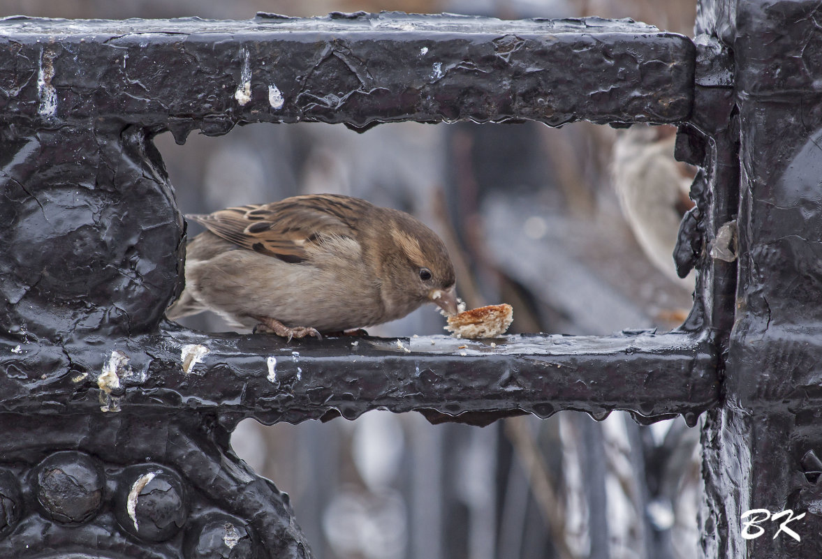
Query: I'm curious how wide the house sparrow near <314, 266> is. I need it in m. Reply in plain English.
Result: Looks like 0.050 m.
Query: Depth to the house sparrow near <314, 266>, please. I need it in m. Reply in plain English.
Result: Estimated at 0.443 m.
